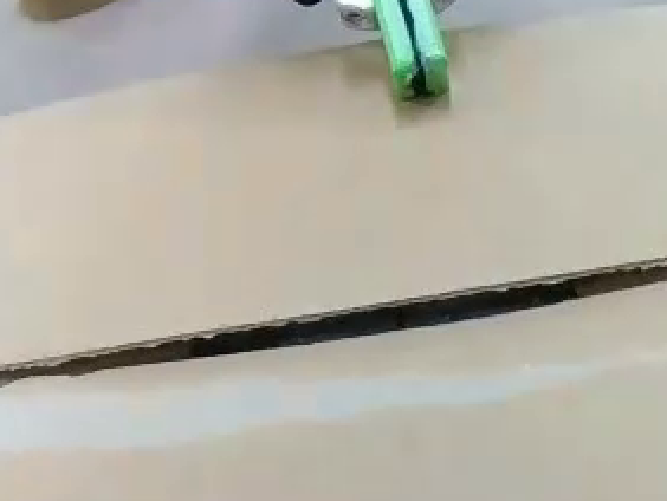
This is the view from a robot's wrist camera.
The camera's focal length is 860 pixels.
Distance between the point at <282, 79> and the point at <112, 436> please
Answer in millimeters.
147 millimeters
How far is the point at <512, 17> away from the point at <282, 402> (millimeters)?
374 millimeters
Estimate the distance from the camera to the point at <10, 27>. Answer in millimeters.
606 millimeters
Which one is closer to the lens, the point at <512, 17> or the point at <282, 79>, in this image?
the point at <282, 79>
